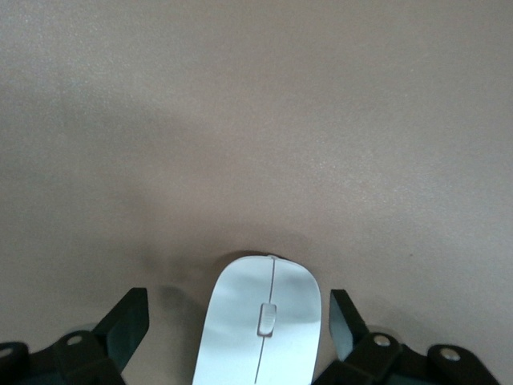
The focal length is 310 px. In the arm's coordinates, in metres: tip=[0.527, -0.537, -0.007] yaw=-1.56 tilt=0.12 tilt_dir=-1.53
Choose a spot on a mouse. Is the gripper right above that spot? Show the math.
Mouse: pixel (260, 334)
Where the gripper would land: (239, 313)
Error right in the picture: about 0.008 m
Error up in the picture: about 0.005 m, ignoring height (the point only appears below the landing spot because of the viewpoint)
Picture right, in the arm's axes = (cos(yaw), sin(yaw)) = (cos(-1.56), sin(-1.56)) = (0.011, -1.000)
Picture up, in the arm's axes = (-sin(yaw), cos(yaw)) = (1.000, 0.011)
Move = error right * picture right + error up * picture up = 0.008 * (0.011, -1.000) + 0.005 * (1.000, 0.011) = (0.005, -0.008) m
Goal = tip + move = (0.527, -0.537) + (0.005, -0.008) = (0.532, -0.545) m
Distance to move = sqrt(0.005^2 + (-0.008)^2) = 0.009 m
Lined up (within 0.02 m)? 0.009 < 0.02, so yes
